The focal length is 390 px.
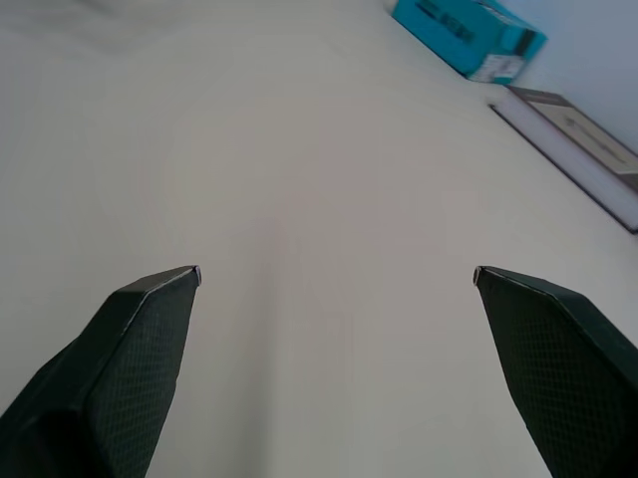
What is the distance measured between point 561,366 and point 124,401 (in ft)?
0.239

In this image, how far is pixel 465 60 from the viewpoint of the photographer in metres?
0.634

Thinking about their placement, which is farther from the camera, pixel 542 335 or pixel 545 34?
pixel 545 34

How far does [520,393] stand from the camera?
3.11 inches

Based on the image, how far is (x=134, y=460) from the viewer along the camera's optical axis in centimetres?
6.4

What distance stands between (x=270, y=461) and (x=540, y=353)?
0.377 ft

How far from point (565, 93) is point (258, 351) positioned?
72.0 centimetres

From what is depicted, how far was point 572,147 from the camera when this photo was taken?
51.6cm

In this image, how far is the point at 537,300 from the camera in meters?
0.075

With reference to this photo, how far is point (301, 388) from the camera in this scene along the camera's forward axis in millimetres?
175

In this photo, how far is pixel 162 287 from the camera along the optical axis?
79 mm

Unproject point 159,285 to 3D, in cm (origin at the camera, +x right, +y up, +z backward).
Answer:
(-3.2, -1.0, -7.9)

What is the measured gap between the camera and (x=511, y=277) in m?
0.086

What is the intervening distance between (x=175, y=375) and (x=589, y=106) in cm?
76.9

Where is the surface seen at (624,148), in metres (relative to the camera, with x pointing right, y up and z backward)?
(0.465, 0.134, -0.588)

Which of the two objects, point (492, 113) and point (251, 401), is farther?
point (492, 113)

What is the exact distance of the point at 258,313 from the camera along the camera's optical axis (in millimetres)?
192

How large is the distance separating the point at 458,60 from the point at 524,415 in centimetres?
68.0

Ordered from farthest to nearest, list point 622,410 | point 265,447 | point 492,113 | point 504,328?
point 492,113 > point 265,447 > point 504,328 > point 622,410

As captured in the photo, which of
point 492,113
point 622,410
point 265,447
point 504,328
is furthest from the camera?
point 492,113

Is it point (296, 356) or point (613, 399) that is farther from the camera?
point (296, 356)

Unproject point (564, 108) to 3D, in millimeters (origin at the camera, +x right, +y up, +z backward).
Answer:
(388, 205, -613)
